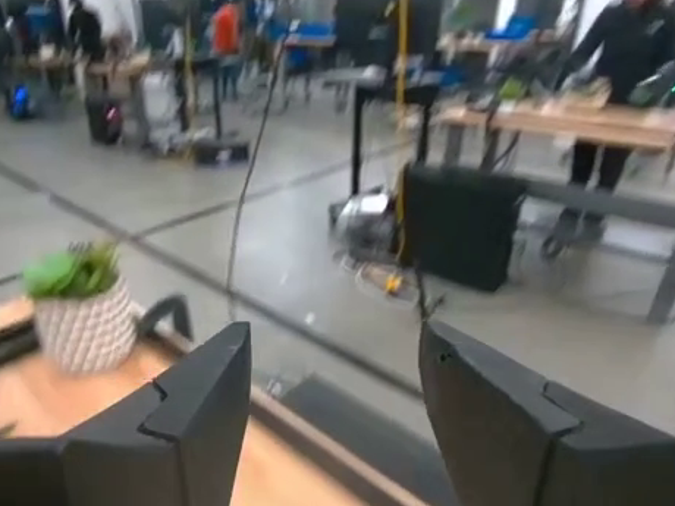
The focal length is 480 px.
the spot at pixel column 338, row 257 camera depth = 2921 mm
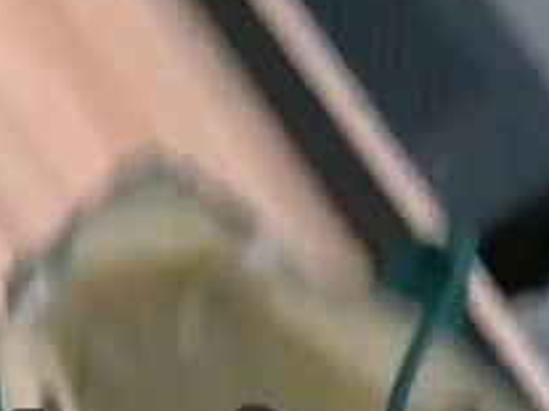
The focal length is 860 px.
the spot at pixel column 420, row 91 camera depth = 633 mm
